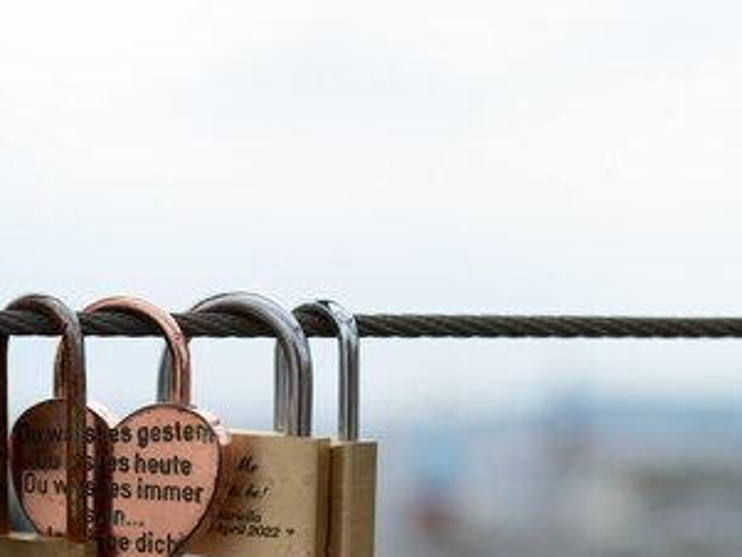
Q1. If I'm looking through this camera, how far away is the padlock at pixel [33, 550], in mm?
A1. 638 millimeters.

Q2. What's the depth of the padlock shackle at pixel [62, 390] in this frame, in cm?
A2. 63.3 centimeters.

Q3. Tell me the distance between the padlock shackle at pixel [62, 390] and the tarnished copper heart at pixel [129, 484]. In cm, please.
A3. 2.9 centimeters.

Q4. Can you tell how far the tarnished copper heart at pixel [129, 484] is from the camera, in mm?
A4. 639 millimeters.

